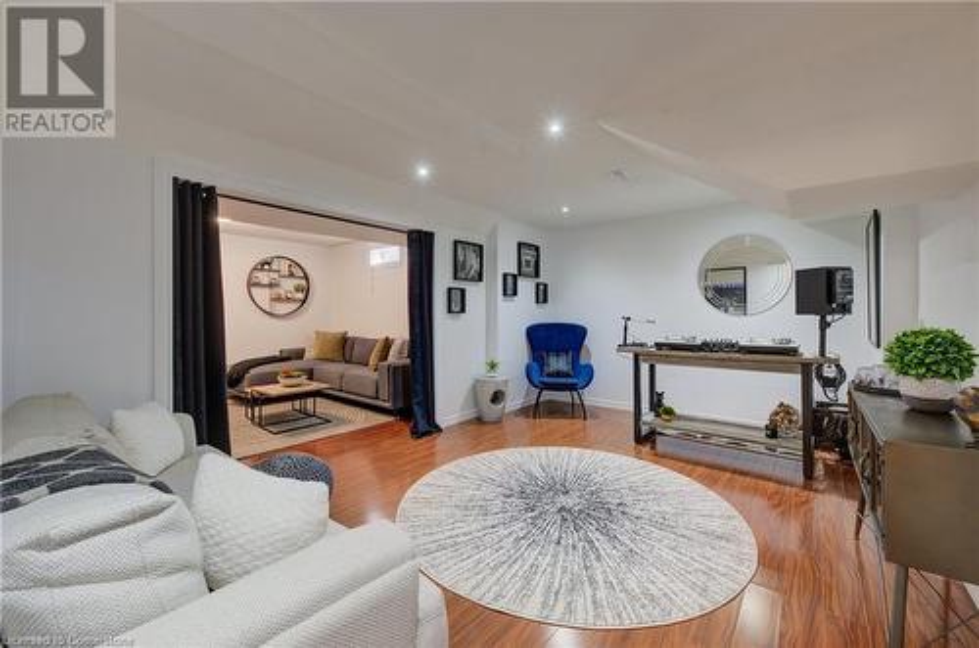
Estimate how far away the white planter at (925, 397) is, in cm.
153.7
